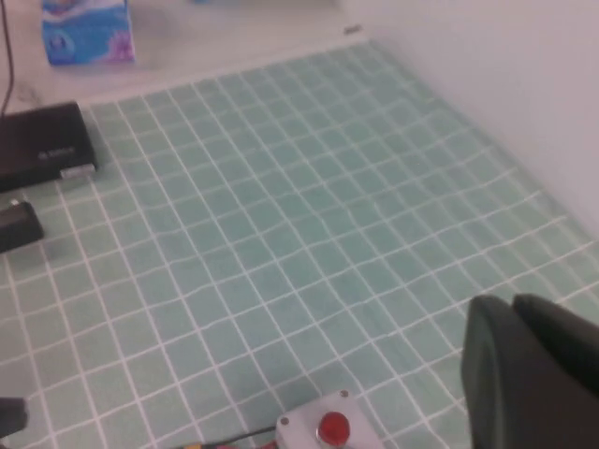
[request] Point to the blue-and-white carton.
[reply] 87,28
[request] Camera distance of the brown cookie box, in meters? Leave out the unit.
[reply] No brown cookie box in view.
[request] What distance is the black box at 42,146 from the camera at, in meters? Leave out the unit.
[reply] 0.750
